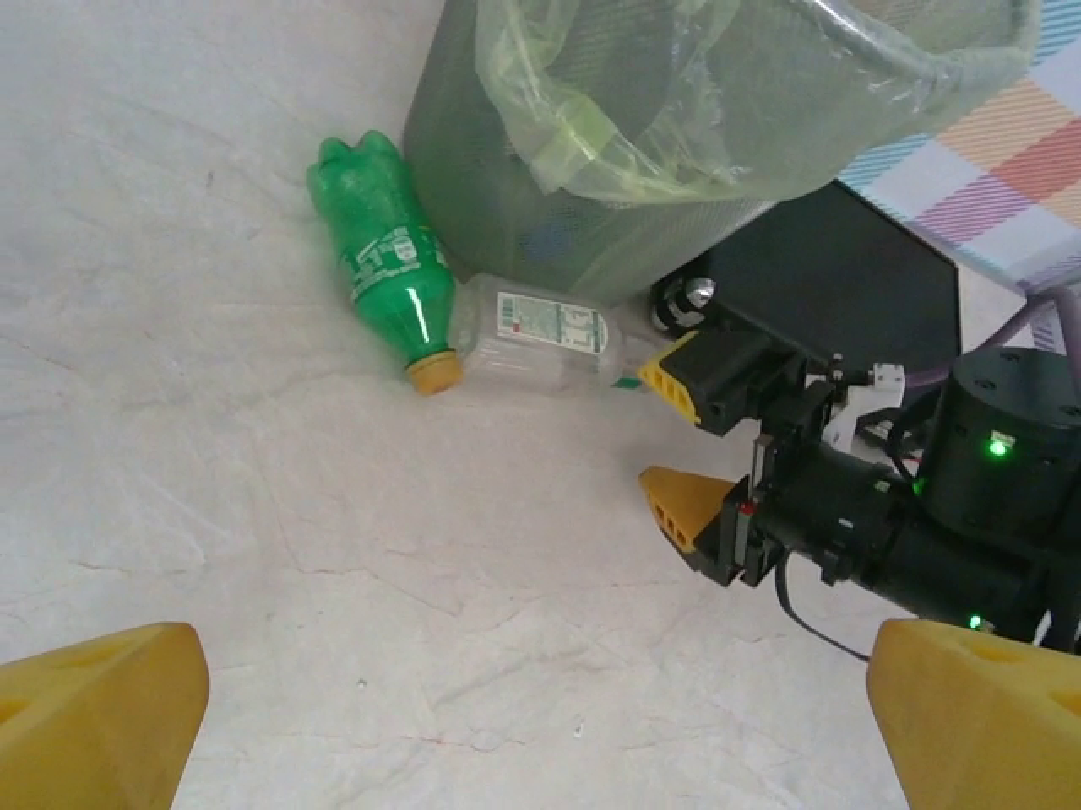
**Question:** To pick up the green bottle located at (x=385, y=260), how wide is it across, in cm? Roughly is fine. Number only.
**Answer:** 6

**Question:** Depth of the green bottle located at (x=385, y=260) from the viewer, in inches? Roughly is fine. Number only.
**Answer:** 15

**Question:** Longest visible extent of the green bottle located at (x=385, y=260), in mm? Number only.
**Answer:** 159

